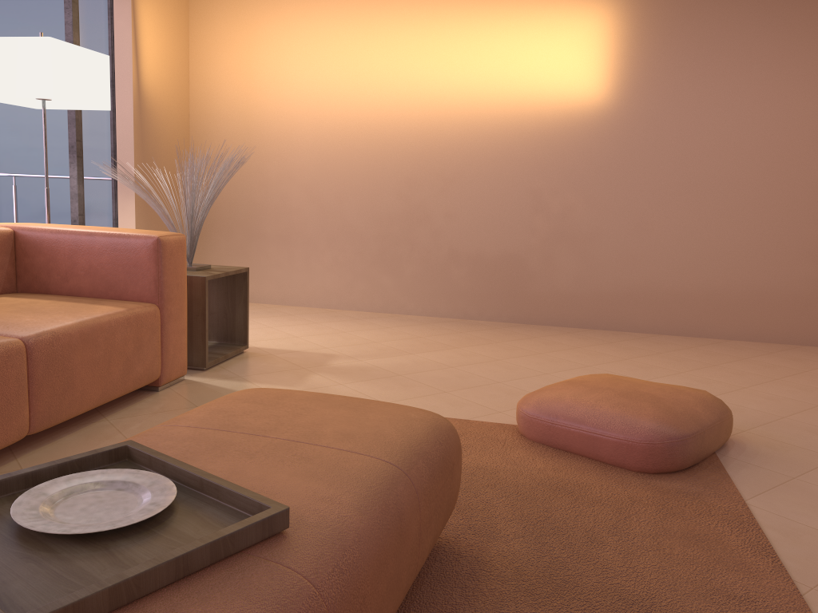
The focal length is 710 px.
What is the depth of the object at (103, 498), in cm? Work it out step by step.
Endpoints: (11, 514), (176, 487)
Actual span ≈ 26.4 cm
Apparent span = √((176 − 11)² + (514 − 487)²) = 167 px
Depth = focal length × actual span / apparent span = 710 × 26.4 / 167 = 112.2 cm
